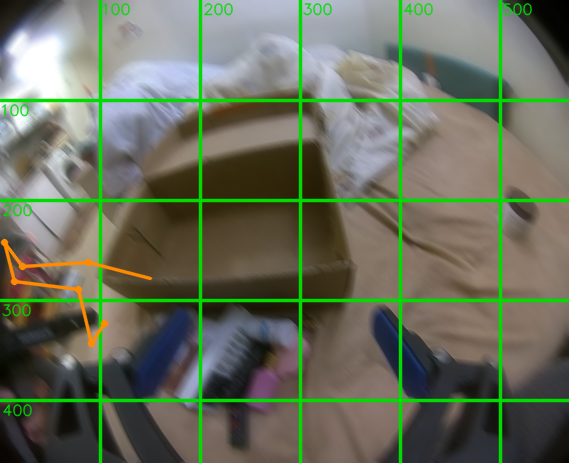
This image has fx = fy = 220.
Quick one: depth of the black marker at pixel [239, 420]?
16.1 centimetres

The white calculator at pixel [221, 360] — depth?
18.4 centimetres

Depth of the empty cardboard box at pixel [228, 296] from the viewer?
19.6 centimetres

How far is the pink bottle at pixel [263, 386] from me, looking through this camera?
18.0 centimetres

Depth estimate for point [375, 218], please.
29.6 centimetres

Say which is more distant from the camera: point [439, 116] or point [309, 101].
point [439, 116]

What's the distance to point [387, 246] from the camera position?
26.4 centimetres

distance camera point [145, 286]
18.8 centimetres

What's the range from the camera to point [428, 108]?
38.6 centimetres

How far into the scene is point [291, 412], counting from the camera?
17.0 centimetres

